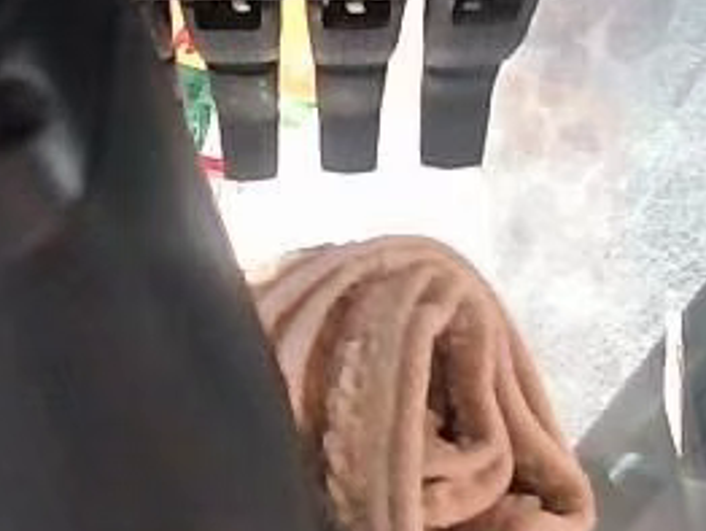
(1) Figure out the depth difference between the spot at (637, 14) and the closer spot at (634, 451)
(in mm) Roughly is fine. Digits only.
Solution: 507
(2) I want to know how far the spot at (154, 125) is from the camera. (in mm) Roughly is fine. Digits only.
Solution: 63
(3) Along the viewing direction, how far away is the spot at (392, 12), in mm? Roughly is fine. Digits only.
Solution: 124
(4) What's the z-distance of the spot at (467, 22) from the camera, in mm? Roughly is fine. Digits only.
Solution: 120
